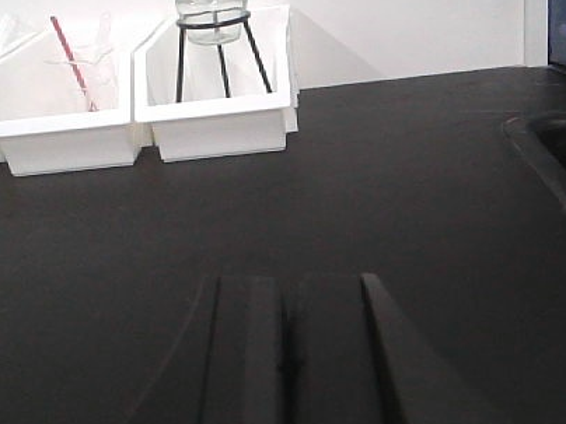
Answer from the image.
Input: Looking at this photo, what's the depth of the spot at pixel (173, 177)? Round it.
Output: Depth: 0.67 metres.
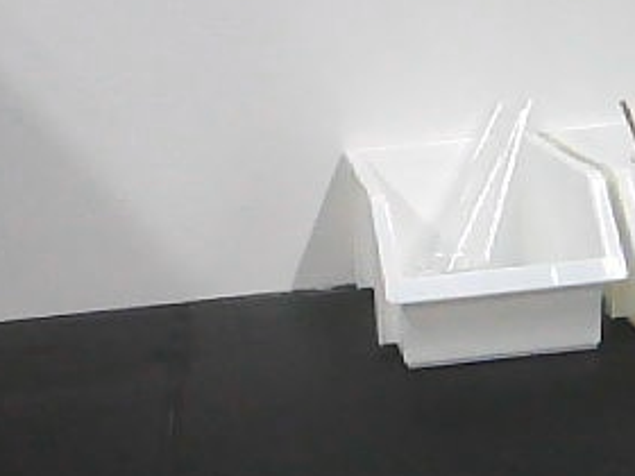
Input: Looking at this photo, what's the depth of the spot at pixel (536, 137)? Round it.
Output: Depth: 0.87 metres.
